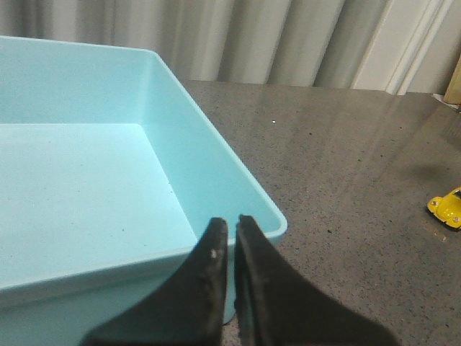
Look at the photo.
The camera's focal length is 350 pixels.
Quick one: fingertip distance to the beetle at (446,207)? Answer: Looks like 44.7 cm.
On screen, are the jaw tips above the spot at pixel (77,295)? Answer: Yes.
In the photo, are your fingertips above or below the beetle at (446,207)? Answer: In the photo, the fingertips are below the beetle at (446,207).
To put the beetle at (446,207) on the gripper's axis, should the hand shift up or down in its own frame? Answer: Shift down.
